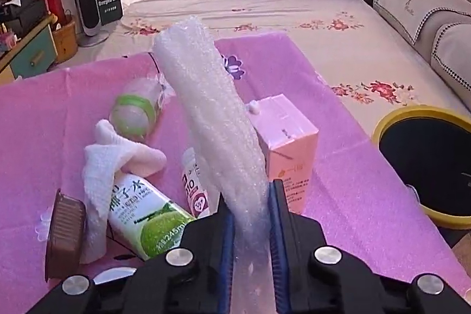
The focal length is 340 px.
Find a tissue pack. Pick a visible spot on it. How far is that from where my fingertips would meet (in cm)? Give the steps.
Where the fingertips would meet: pixel (246, 198), depth ~ 13.1 cm
Tissue pack: pixel (287, 134), depth ~ 21.0 cm
Forward = object depth - fingertip depth = 21.0 - 13.1 = 7.9 cm
Right of the fingertips ~ 2.6 cm
Down from the fingertips ~ -2.0 cm
Total distance = sqrt(forward**2 + right**2 + down**2) = sqrt(7.9**2 + 2.6**2 + (-2.0)**2) = 8.6 cm
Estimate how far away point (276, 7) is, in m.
2.15
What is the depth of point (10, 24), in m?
1.50
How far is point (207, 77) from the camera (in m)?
0.12
